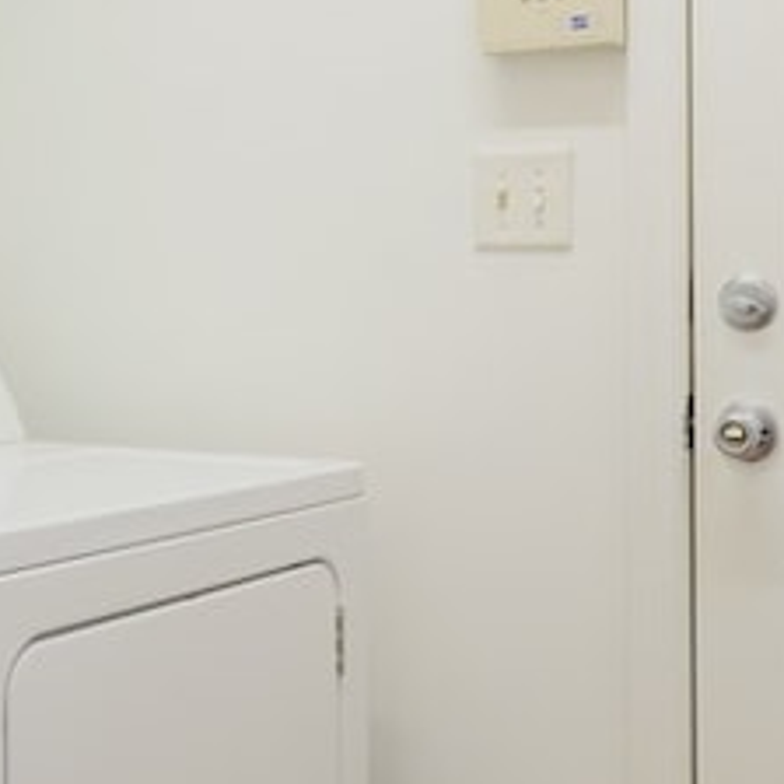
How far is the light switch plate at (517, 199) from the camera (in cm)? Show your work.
Edges: (523, 146), (523, 255)
True span ≈ 12.8 cm
Span in pixels = 255 - 146 = 109 px
Focal length ≈ 1660 px
Depth = focal length * true span / span in pixels = 1660 * 12.8 / 109 = 194.9 cm
